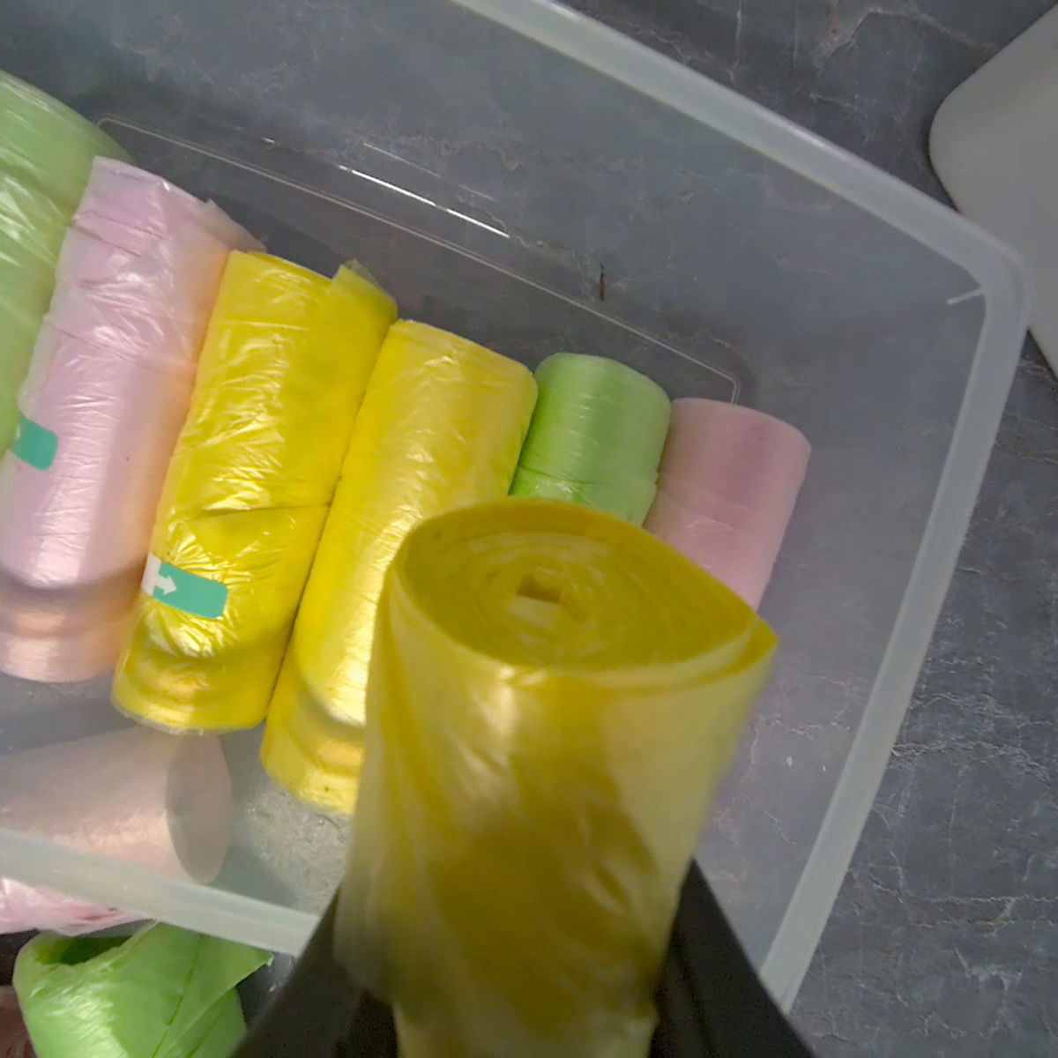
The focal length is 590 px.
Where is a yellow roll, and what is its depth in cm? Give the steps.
Position in the image: (450, 398)
Opposite edges: (316, 804), (470, 342)
Size in pixels = √((470 − 316)² + (804 − 342)²) = 487 px
Real size ≈ 13.1 cm
Depth = focal length × real size ÷ size in pixels = 590 × 13.1 ÷ 487 = 15.9 cm
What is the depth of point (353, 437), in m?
0.17
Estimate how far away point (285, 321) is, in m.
0.16
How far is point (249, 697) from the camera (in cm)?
17.6
